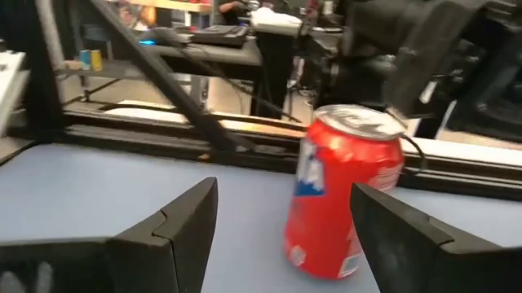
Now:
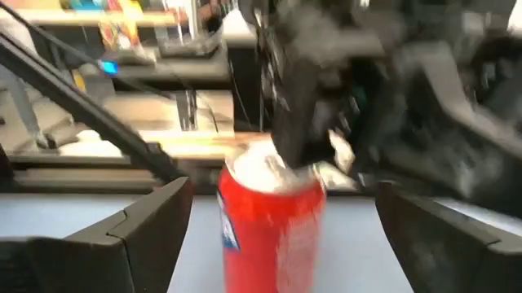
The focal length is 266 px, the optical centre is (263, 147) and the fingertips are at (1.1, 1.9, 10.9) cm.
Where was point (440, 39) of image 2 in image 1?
out of view
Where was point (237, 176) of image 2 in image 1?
[333, 124]
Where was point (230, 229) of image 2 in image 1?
[316, 175]
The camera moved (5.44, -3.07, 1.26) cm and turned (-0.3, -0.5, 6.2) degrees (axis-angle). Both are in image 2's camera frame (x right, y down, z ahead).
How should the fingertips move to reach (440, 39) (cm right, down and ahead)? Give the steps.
Match in image 1: out of view, so can't triangulate
Estimated depth ≈ 9.5 cm
Right of the camera = (x − centre x) × depth / focal length = (440 − 263) × 9.5 / 266 = 6.3 cm
Down from the camera = (y − centre y) × depth / focal length = (39 − 147) × 9.5 / 266 = -3.9 cm
From the fingertips = (right, down, depth) − fingertips = (6.3, -3.9, 9.5) − (1.1, 1.9, 10.9) = (5.2, -5.8, -1.4) cm
Between the fingers? no
